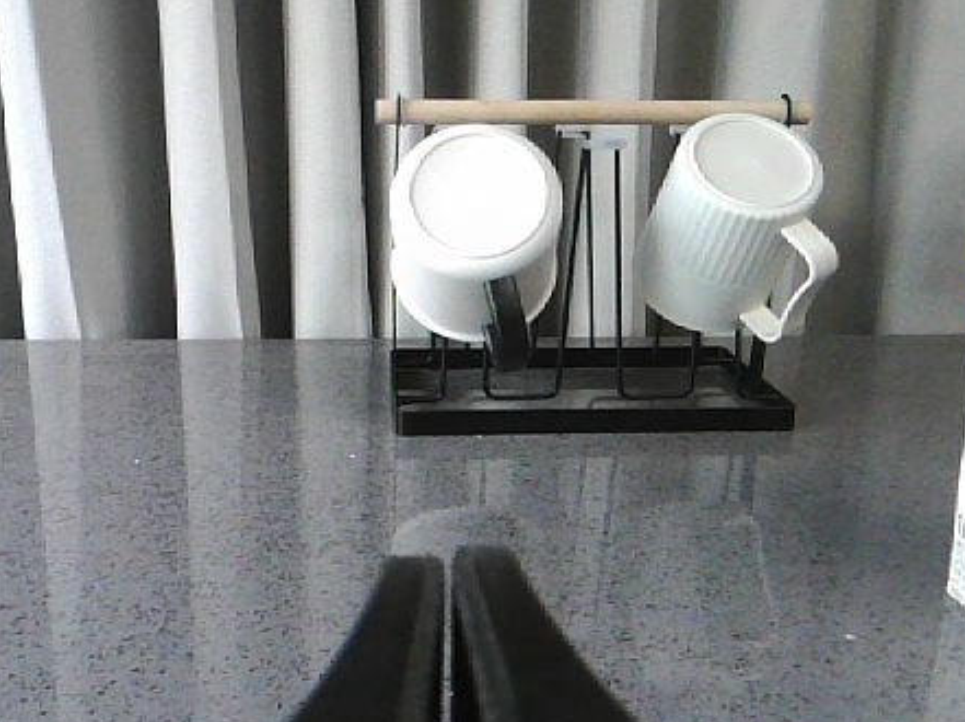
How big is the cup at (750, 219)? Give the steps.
Real size: about 11.7 cm
Edges: (704, 330), (789, 129)
Apparent size = sqrt((789 - 704)^2 + (330 - 129)^2) = 218 px
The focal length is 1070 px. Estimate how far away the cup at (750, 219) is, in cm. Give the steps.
Depth = focal length * real size / apparent size = 1070 * 11.7 / 218 = 57.4 cm
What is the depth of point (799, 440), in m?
0.588
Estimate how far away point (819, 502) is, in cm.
50.7
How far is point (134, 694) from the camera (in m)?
0.351
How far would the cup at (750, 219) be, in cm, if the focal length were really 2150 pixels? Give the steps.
Depth = focal length * real size / apparent size = 2150 * 11.7 / 218 = 115.4 cm
